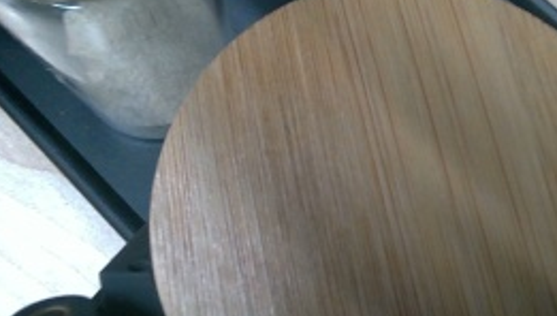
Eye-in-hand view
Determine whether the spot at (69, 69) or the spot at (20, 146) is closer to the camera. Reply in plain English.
The spot at (69, 69) and the spot at (20, 146) differ in depth, and the closer of them is the spot at (69, 69).

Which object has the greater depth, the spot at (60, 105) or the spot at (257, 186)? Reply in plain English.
As for the spot at (60, 105) and the spot at (257, 186), the farther away is the spot at (60, 105).

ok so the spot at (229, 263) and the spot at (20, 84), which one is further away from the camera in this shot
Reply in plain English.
Out of the spot at (229, 263) and the spot at (20, 84), the one further from the camera is the spot at (20, 84).

